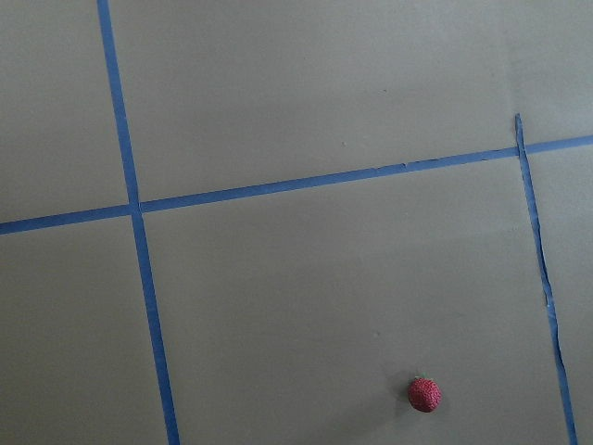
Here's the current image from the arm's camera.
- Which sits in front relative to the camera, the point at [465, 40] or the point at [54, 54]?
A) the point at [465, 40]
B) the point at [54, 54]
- B
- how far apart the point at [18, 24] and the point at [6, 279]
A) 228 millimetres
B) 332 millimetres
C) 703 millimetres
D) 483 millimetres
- A
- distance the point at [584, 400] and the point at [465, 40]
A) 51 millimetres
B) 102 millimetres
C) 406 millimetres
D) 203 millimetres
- C
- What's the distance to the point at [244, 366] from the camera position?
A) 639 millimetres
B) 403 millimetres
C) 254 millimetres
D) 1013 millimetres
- B
